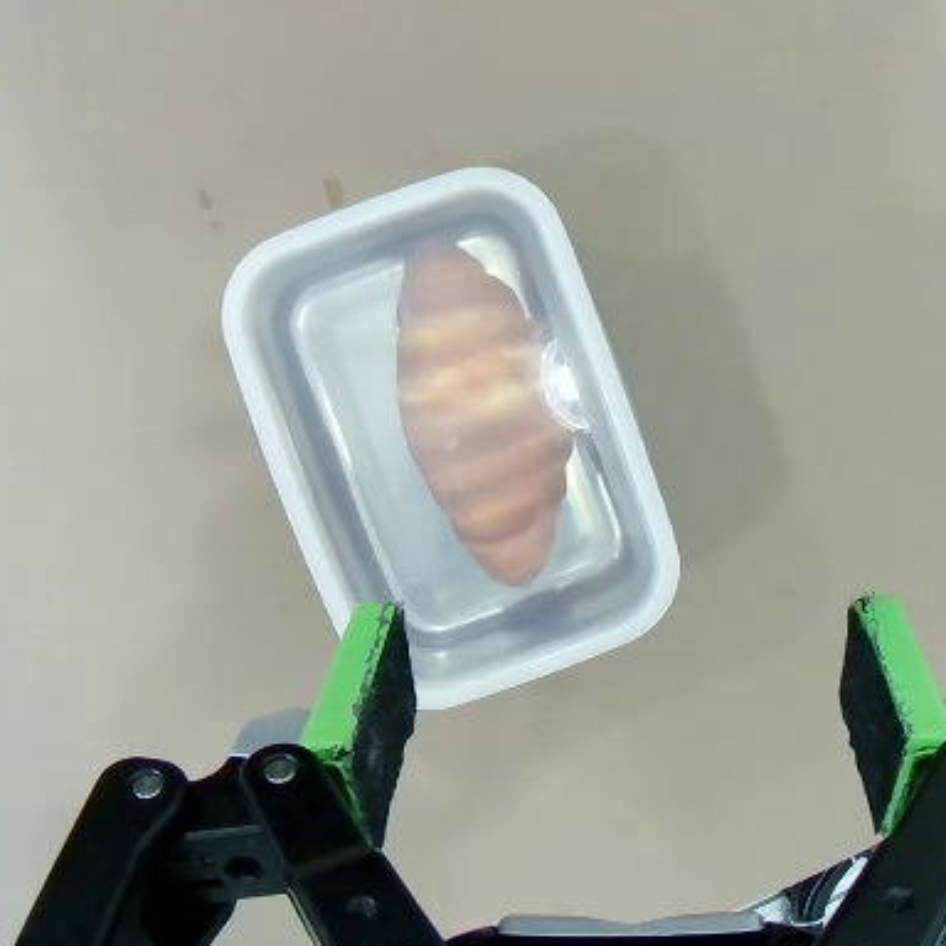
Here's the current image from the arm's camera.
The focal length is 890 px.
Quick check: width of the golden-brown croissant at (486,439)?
57 mm

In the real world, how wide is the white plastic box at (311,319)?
144 mm

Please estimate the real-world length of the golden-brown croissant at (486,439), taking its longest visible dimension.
143 mm

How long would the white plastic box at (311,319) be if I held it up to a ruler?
203 mm

